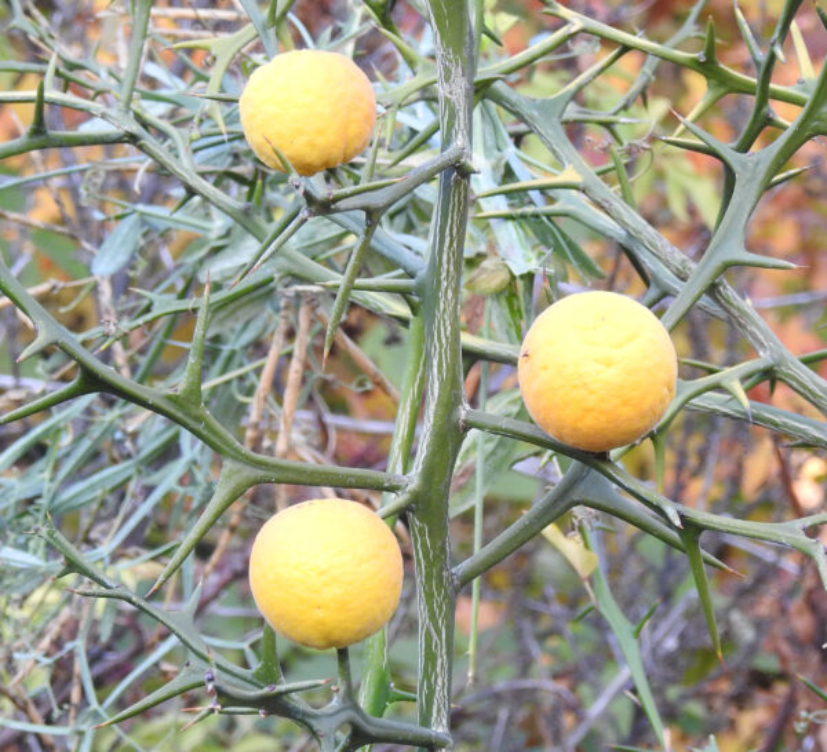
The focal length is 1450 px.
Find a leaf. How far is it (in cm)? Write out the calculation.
Location: (117, 247)
Opposite edges: (97, 276), (139, 216)
Apparent span = √((139 − 97)² + (276 − 216)²) = 73 px
Actual span ≈ 2.6 cm
Distance = focal length × actual span / apparent span = 1450 × 2.6 / 73 = 51.6 cm
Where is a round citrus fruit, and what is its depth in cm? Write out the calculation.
Location: (597, 371)
Opposite edges: (556, 437), (638, 303)
Apparent span = √((638 − 556)² + (437 − 303)²) = 157 px
Actual span ≈ 3.5 cm
Distance = focal length × actual span / apparent span = 1450 × 3.5 / 157 = 32.3 cm
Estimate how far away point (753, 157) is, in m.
0.383
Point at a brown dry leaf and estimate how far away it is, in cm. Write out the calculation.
Location: (572, 550)
Opposite edges: (547, 526), (593, 570)
Apparent span = √((593 − 547)² + (570 − 526)²) = 64 px
Actual span ≈ 1.9 cm
Distance = focal length × actual span / apparent span = 1450 × 1.9 / 64 = 43.0 cm
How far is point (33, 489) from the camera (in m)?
0.534
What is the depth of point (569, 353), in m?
0.325
